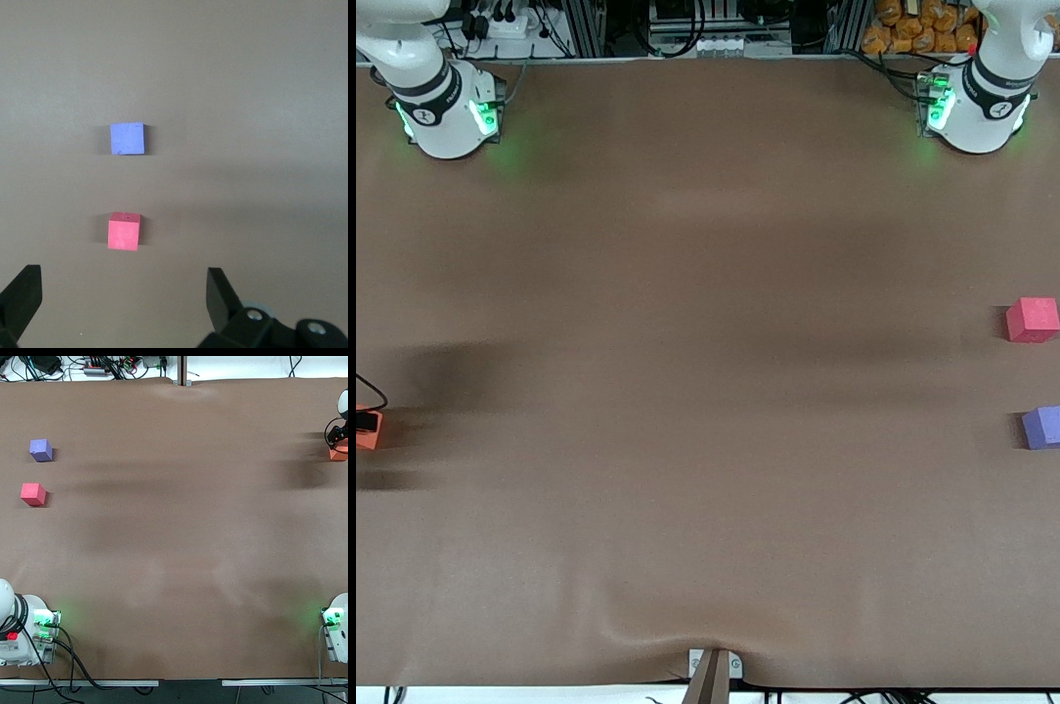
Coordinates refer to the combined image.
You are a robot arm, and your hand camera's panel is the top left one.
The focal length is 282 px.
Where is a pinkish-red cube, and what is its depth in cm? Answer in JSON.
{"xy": [124, 233], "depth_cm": 55.6}
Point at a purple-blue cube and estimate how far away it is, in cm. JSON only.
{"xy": [127, 138], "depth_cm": 53.0}
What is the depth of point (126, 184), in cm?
60.0
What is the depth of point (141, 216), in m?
0.610
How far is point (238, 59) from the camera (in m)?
0.556
